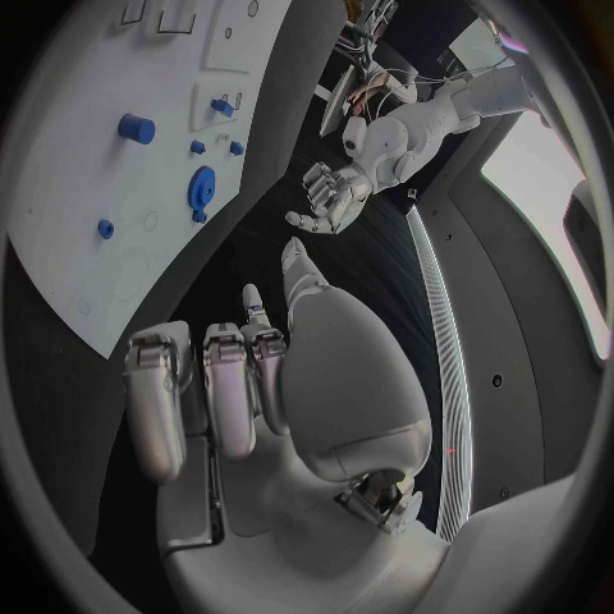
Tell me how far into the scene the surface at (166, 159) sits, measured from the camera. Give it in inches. approx. 5.1in
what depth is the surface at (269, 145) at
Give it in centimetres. approx. 38.2cm
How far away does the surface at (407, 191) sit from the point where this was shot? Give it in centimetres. approx. 252.2cm
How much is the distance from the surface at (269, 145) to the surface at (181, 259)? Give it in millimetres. approx. 334mm
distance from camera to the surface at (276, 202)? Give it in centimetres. approx. 107.3cm
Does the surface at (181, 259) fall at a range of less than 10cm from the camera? nope
